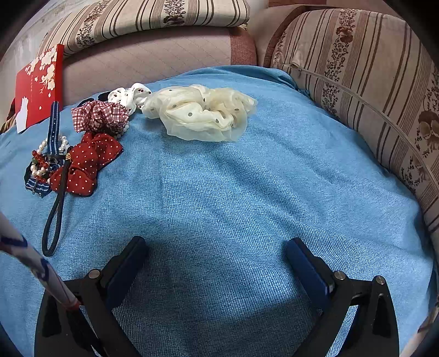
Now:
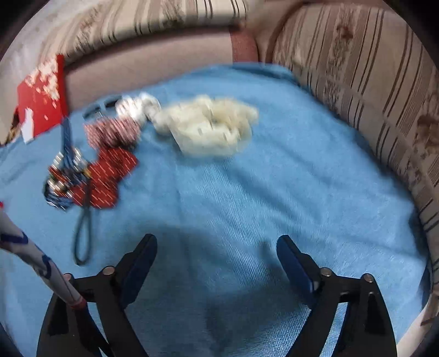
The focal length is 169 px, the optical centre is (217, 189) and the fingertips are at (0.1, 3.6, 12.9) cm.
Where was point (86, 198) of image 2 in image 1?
[63, 184]
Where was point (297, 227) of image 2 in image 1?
[299, 223]
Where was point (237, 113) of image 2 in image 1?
[232, 98]
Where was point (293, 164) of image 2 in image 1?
[293, 157]
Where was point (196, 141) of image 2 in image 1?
[185, 125]
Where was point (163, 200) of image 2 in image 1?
[144, 189]
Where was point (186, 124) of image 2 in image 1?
[175, 107]
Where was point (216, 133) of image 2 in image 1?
[208, 117]
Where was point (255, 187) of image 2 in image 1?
[250, 179]
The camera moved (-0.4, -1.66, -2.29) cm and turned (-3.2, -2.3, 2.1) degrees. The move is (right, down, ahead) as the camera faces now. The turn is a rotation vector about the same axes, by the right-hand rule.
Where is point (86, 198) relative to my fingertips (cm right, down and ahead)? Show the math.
In image 1: (63, 184)
Lens distortion: too large to triangulate
Depth ≈ 13.9 cm
Right of the camera ≈ -13.8 cm
Down from the camera ≈ 0.9 cm
Offset = (right, down, depth) - fingertips = (-13.8, 0.9, 13.9) - (0.1, 3.6, 12.9) = (-13.9, -2.7, 1.0) cm
Would the fingertips close on that exact spot? no
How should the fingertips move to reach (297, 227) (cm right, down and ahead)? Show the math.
In image 1: (299, 223)
Lens distortion: large, but it has little effect on this depth
Without the rotation = (299, 223) rotated by (3.2, 2.3, -2.1) degrees = (308, 211)
Parallax in y = 211 - 227 = -16 px
Pixels from centre = 211 - 189 = 22 px
Depth = (focal length * move down - pixels from centre * move ahead) / parallax = (169 * (-1.66) - 22 * (-2.29)) / (-16) = (-280.54 - (-50.38)) / (-16) = -230.16 / (-16) = 14.4 cm
Right of the camera ≈ 7.5 cm
Down from the camera ≈ 3.5 cm
Offset = (right, down, depth) - fingertips = (7.5, 3.5, 14.4) - (0.1, 3.6, 12.9) = (7.4, -0.1, 1.5) cm
Would the fingertips close on that exact spot? no
